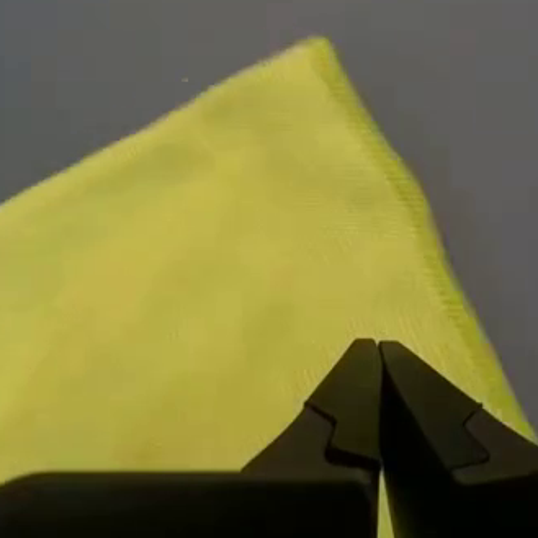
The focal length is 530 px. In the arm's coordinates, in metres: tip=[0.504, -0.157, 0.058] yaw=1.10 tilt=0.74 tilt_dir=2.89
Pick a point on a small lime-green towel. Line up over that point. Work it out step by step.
Small lime-green towel: at (113, 329)
Going straight down, the gripper lands at: (384, 392)
Gap right in the picture: about -0.077 m
Gap up in the picture: about 0.018 m
Picture right, in the arm's axes = (cos(yaw), sin(yaw)) = (cos(1.10), sin(1.10)) = (0.454, 0.891)
Picture up, in the arm's axes = (-sin(yaw), cos(yaw)) = (-0.891, 0.454)
Move = gap right * picture right + gap up * picture up = -0.077 * (0.454, 0.891) + 0.018 * (-0.891, 0.454) = (-0.051, -0.060) m
Goal = tip + move = (0.504, -0.157) + (-0.051, -0.060) = (0.453, -0.217) m
Length of the move = sqrt((-0.051)^2 + (-0.060)^2) = 0.079 m
Lined up before moving (within 0.02 m)? 0.079 >= 0.02, so no
